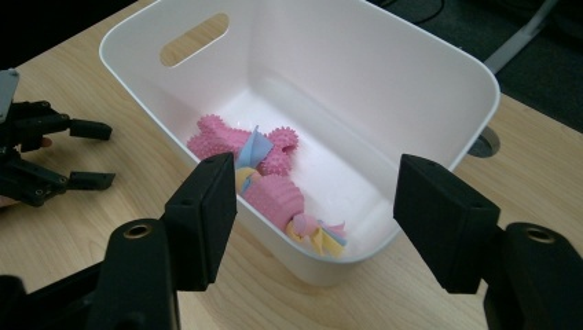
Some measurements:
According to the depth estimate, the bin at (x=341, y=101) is 34.0 cm from the camera.
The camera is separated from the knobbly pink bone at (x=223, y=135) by 32.0 cm.
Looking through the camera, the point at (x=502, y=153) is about 33.6 cm away.
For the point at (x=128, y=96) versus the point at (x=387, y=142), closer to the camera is the point at (x=387, y=142).
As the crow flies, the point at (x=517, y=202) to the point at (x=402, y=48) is 20.7 cm.
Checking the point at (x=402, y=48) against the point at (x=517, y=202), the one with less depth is the point at (x=402, y=48).
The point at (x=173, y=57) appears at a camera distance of 42.6 cm.
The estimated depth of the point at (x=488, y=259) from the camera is 7.1 cm.
